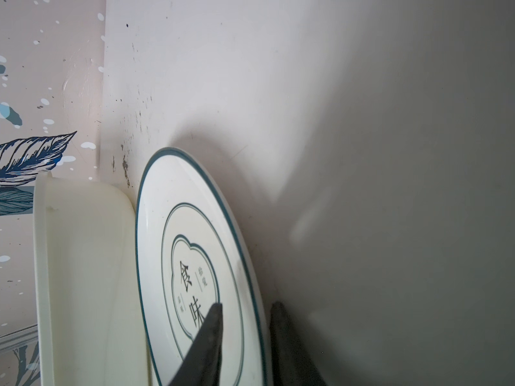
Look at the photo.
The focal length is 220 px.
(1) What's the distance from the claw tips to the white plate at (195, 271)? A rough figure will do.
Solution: 58 mm.
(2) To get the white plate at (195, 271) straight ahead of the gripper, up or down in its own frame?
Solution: Down.
